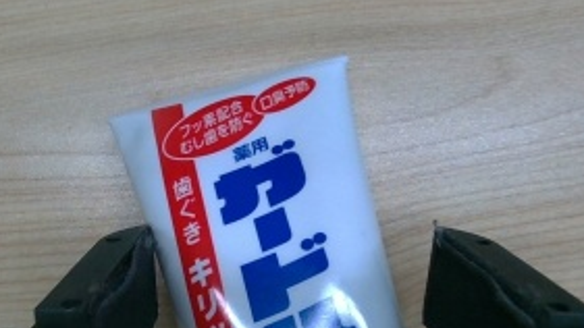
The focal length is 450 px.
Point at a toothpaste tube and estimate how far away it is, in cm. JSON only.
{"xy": [242, 154], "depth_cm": 10.0}
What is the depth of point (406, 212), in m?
0.12
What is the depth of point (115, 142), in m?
0.12
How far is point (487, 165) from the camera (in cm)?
11.9
